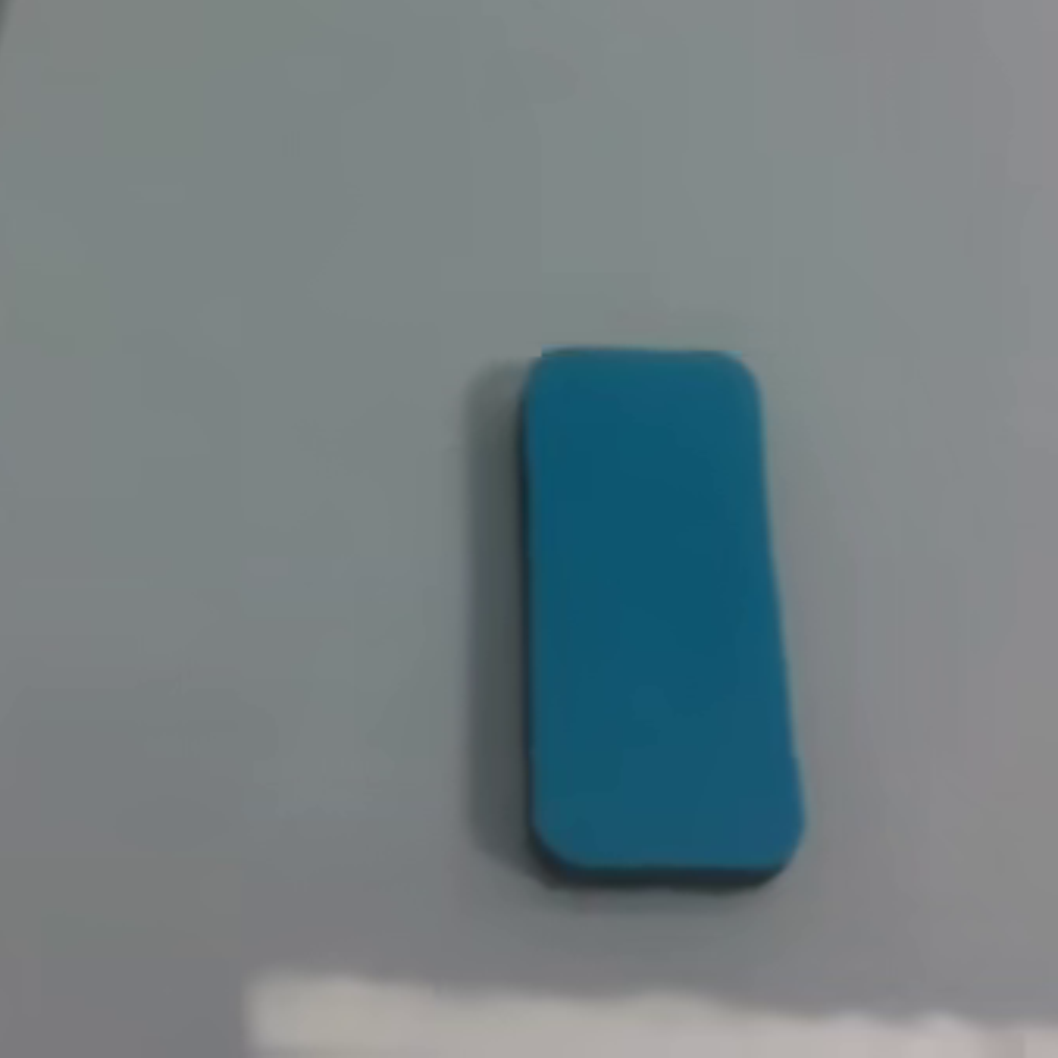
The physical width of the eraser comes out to 4.7 cm.
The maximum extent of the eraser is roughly 10.2 cm.
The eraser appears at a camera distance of 34.2 cm.
